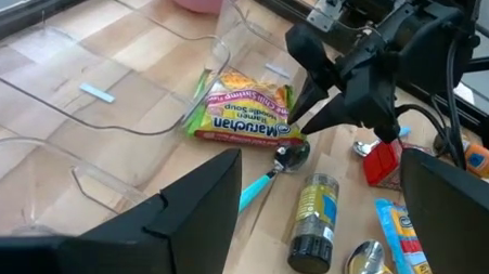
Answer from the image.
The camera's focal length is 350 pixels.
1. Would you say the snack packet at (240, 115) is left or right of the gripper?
left
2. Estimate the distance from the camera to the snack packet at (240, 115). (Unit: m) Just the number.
0.431
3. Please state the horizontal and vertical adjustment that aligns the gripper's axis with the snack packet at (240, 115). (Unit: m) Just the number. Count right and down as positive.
(-0.075, 0.109)
